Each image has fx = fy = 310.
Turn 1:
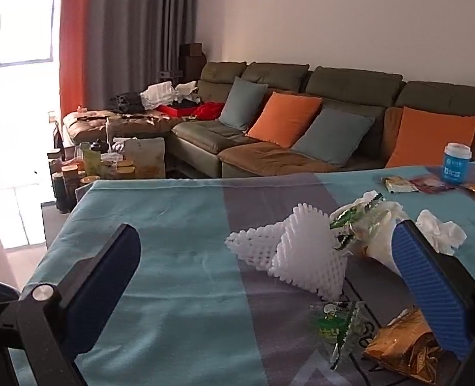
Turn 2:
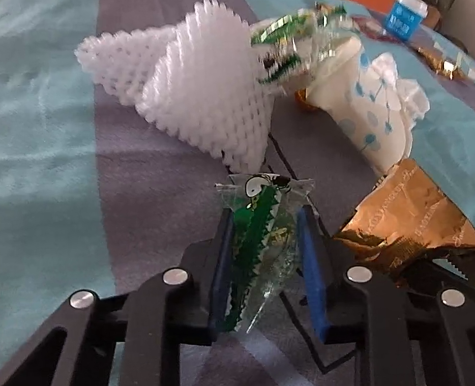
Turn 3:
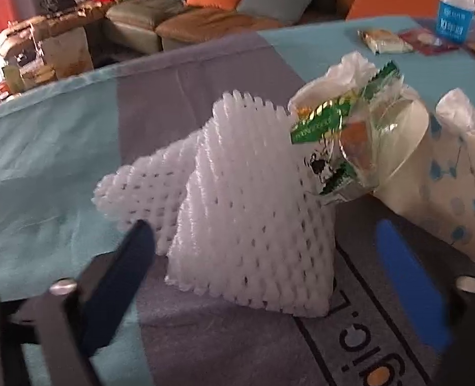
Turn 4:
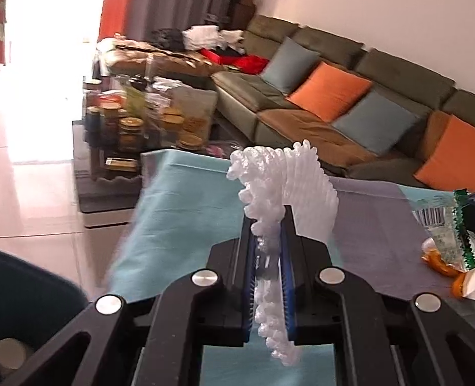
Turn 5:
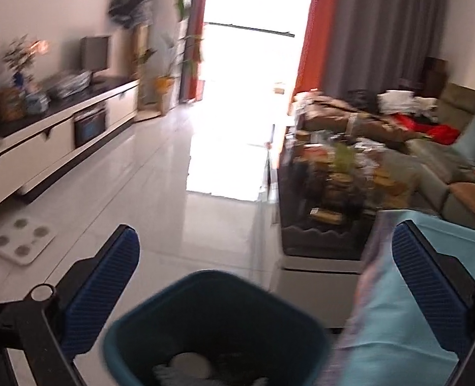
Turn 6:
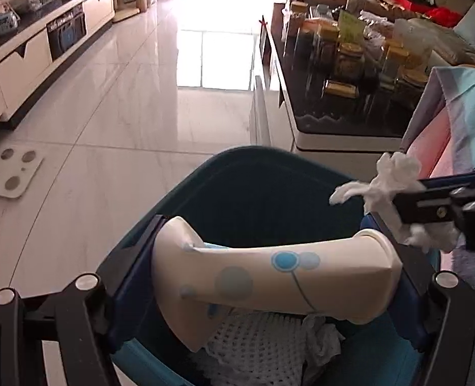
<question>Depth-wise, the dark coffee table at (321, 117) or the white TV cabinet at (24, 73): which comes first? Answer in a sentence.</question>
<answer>For the dark coffee table at (321, 117) versus the white TV cabinet at (24, 73), closer to the camera is the dark coffee table.</answer>
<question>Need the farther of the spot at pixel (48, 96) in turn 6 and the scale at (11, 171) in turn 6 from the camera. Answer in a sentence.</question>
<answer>For the spot at pixel (48, 96) in turn 6 versus the scale at (11, 171) in turn 6, the deeper object is the spot at pixel (48, 96) in turn 6.</answer>
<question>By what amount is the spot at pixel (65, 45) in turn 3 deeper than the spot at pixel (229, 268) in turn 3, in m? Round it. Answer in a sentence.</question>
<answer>With the spot at pixel (229, 268) in turn 3 set to zero depth, the spot at pixel (65, 45) in turn 3 sits at 0.7 metres.</answer>
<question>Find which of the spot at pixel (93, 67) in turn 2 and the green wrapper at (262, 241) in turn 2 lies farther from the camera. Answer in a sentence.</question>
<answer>Looking at the spot at pixel (93, 67) in turn 2 and the green wrapper at (262, 241) in turn 2, the one further back is the spot at pixel (93, 67) in turn 2.</answer>
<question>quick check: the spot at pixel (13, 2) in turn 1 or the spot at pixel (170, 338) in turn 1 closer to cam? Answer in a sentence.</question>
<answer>When the spot at pixel (13, 2) in turn 1 and the spot at pixel (170, 338) in turn 1 are compared by distance to the camera, the closer is the spot at pixel (170, 338) in turn 1.</answer>
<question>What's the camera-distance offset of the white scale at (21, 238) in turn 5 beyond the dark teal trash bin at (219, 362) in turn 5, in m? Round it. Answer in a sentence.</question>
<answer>The difference in camera distance, the white scale at (21, 238) in turn 5 minus the dark teal trash bin at (219, 362) in turn 5, is 0.8 metres.</answer>
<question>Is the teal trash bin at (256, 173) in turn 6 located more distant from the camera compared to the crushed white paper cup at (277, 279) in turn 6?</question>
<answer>yes</answer>
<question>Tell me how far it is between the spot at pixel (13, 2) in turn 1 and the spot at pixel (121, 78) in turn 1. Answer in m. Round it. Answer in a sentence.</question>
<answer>The direct distance between the spot at pixel (13, 2) in turn 1 and the spot at pixel (121, 78) in turn 1 works out to 1.8 metres.</answer>
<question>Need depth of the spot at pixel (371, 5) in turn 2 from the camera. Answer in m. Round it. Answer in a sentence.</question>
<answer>The picture puts the spot at pixel (371, 5) in turn 2 at a depth of 1.1 metres.</answer>
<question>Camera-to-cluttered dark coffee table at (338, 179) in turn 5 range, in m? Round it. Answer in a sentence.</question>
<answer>The distance between the lens and the cluttered dark coffee table at (338, 179) in turn 5 is 1.1 metres.</answer>
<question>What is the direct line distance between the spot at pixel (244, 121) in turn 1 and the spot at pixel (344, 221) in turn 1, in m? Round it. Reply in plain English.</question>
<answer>Straight-line distance, the spot at pixel (244, 121) in turn 1 to the spot at pixel (344, 221) in turn 1: 2.1 metres.</answer>
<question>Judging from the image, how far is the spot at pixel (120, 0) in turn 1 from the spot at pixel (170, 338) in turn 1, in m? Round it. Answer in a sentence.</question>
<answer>A string stretched from the spot at pixel (120, 0) in turn 1 to the spot at pixel (170, 338) in turn 1 would measure 3.9 metres.</answer>
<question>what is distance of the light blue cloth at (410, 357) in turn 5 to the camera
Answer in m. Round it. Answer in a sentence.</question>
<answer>Looking through the camera, the light blue cloth at (410, 357) in turn 5 is about 0.2 metres away.</answer>
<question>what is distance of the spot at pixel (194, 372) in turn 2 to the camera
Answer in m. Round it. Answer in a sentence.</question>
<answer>The spot at pixel (194, 372) in turn 2 sits 0.1 metres from the camera.</answer>
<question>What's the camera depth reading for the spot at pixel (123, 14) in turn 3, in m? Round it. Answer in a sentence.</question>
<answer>The spot at pixel (123, 14) in turn 3 lies at roughly 1.7 metres from the camera.</answer>
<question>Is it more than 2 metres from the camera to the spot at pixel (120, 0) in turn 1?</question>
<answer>yes</answer>
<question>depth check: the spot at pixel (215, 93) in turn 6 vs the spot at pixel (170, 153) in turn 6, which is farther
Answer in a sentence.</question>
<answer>Of the two, the spot at pixel (215, 93) in turn 6 and the spot at pixel (170, 153) in turn 6, the farther is the spot at pixel (215, 93) in turn 6.</answer>
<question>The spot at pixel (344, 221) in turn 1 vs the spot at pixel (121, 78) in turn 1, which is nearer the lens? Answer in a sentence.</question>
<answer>Of the spot at pixel (344, 221) in turn 1 and the spot at pixel (121, 78) in turn 1, the lower depth value goes to the spot at pixel (344, 221) in turn 1.</answer>
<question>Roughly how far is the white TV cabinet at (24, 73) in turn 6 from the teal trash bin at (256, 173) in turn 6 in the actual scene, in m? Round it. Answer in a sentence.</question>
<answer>The direct distance between the white TV cabinet at (24, 73) in turn 6 and the teal trash bin at (256, 173) in turn 6 works out to 1.6 metres.</answer>
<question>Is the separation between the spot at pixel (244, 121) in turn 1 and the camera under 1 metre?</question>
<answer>no</answer>
